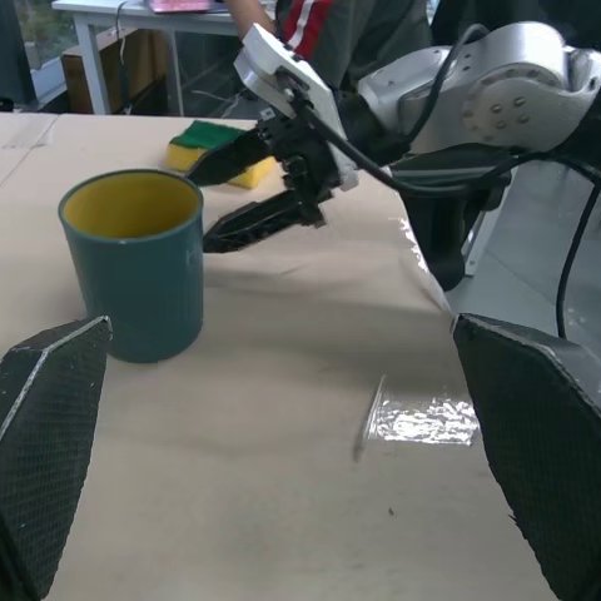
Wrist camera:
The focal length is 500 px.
To fit around the mug near [139, 263], the fingers should spread 7 centimeters.
The estimated depth of the person near [338, 26] from the camera is 81 centimeters.
The straight-line distance between the person near [338, 26] and the mug near [139, 263] is 74 centimeters.
Judging from the image, the mug near [139, 263] is about 12 centimeters long.
